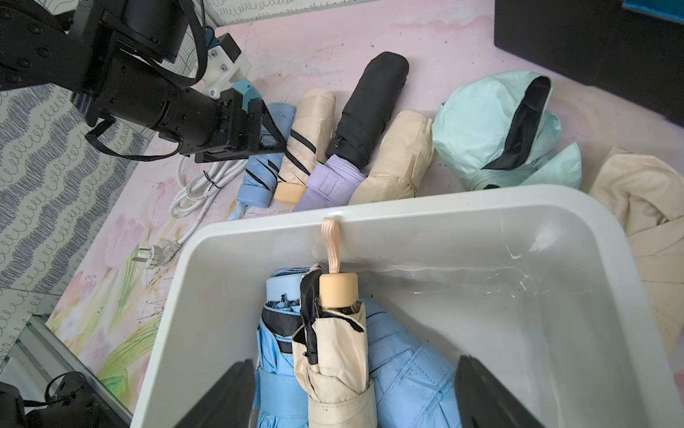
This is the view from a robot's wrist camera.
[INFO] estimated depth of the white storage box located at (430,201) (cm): 16.8
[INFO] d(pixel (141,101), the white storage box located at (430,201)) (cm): 27.7
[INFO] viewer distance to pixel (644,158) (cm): 19.3
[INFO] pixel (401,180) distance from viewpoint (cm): 28.3
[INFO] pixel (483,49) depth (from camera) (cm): 37.6
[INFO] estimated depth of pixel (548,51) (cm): 30.7
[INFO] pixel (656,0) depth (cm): 19.9
